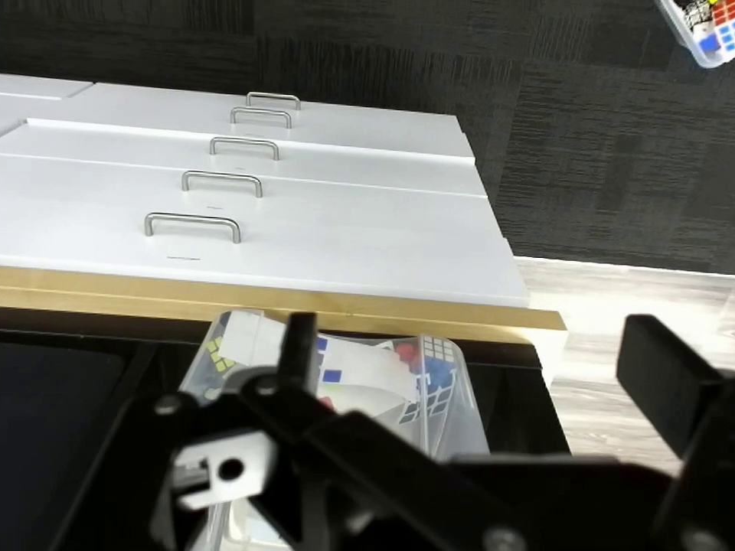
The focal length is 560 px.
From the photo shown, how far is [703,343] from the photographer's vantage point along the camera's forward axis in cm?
175.2

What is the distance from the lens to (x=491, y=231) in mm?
768

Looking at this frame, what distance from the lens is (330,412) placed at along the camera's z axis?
0.345ft

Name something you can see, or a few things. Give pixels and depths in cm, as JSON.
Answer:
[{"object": "box", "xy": [451, 432], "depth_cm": 44.5}]

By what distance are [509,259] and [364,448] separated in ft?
2.091

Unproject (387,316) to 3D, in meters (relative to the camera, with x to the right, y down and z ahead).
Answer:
(0.020, 0.042, 0.571)

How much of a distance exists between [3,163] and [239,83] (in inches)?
25.82

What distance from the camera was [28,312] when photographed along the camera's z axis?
565 mm

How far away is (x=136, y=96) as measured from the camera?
118.8 centimetres

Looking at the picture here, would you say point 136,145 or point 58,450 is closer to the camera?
point 58,450

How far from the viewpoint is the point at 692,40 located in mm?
1172

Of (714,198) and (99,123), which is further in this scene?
(714,198)

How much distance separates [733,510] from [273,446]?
0.073 meters

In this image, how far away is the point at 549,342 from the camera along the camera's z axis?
0.580 metres

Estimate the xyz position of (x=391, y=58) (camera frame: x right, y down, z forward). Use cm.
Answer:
(5.7, -51.1, 132.4)

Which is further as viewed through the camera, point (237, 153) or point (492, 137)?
point (492, 137)

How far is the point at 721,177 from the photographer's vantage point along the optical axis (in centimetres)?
146.3

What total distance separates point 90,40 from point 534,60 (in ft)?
3.417
